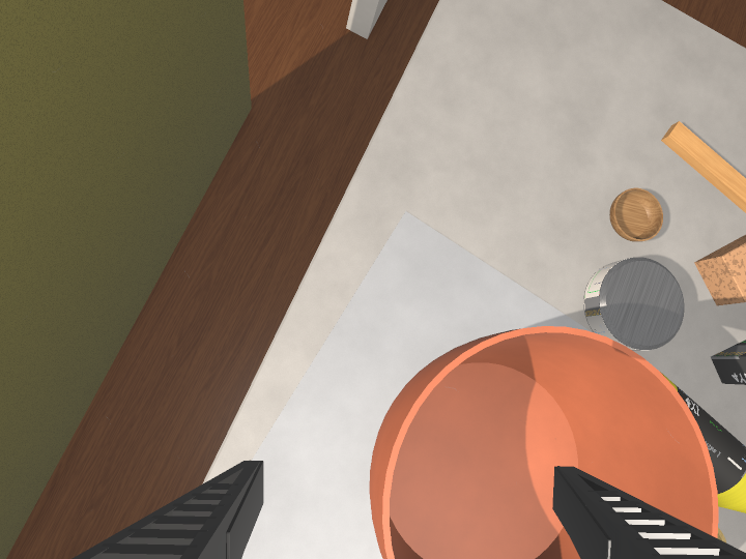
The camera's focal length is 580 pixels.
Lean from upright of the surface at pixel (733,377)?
0 deg
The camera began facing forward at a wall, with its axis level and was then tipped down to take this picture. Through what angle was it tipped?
77 deg
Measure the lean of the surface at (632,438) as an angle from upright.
8 deg
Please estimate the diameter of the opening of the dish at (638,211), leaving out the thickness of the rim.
1.9 in
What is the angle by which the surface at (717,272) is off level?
90 deg
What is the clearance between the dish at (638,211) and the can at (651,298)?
0.8 in
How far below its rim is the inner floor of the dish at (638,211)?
0.6 in
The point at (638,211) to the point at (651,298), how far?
3.8 in
